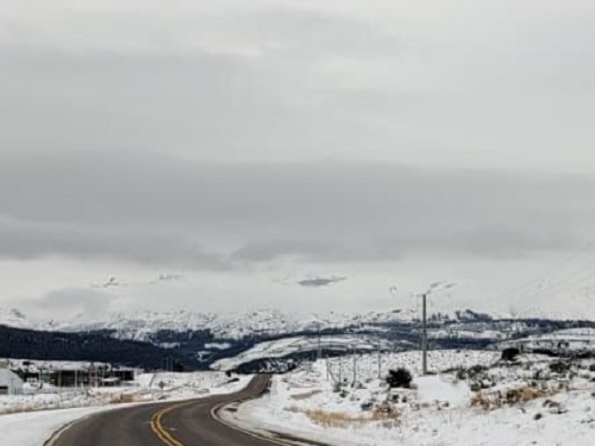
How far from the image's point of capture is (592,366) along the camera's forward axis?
66088 mm

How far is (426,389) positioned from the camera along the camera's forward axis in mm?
62029

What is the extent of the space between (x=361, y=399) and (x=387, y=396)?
635 cm

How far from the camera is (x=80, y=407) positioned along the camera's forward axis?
75.6m

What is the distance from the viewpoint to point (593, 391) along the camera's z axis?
117 feet

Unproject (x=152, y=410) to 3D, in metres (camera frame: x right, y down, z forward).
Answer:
(-8.50, 11.26, 61.87)

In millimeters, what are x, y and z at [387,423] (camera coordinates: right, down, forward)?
(3793, 8419, 42817)

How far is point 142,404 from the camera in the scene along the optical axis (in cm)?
7657

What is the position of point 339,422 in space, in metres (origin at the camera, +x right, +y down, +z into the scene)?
(1.99, 9.19, 47.10)

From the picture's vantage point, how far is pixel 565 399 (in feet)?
117

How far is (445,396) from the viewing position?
54949 millimetres

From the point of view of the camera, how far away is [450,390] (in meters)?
58.7

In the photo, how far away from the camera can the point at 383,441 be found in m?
33.8
